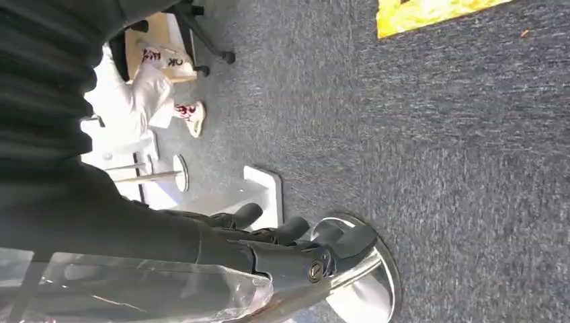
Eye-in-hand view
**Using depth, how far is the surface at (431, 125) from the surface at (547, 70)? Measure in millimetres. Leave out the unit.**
214

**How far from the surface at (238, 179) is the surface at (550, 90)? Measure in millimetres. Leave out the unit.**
1353

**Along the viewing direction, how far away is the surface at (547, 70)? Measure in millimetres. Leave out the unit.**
470

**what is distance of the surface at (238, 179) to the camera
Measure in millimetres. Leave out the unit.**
1617

